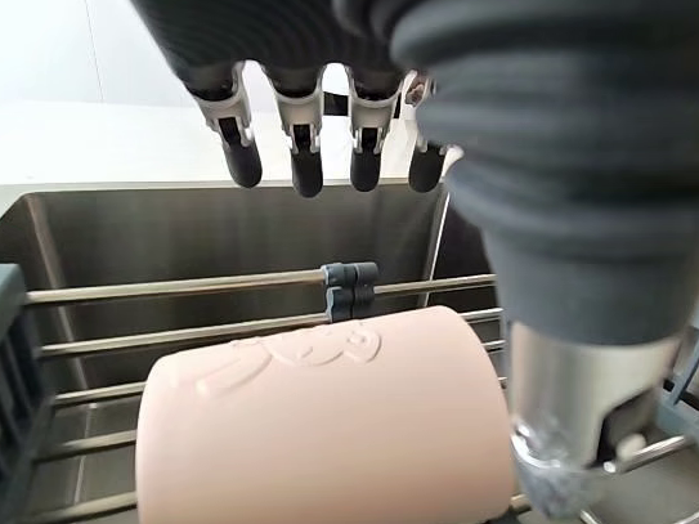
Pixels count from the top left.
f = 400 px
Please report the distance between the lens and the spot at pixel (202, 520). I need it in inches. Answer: It's about 4.3 inches away.
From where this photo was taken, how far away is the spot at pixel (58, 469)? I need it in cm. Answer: Close to 15.3 centimetres.
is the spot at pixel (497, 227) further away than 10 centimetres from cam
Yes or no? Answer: No.
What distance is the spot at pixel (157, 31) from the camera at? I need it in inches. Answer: It's about 3.4 inches away.
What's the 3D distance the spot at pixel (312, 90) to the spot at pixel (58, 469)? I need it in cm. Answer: About 17.0 centimetres, straight-line.
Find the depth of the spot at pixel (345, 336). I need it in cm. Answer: Close to 14.0 centimetres.
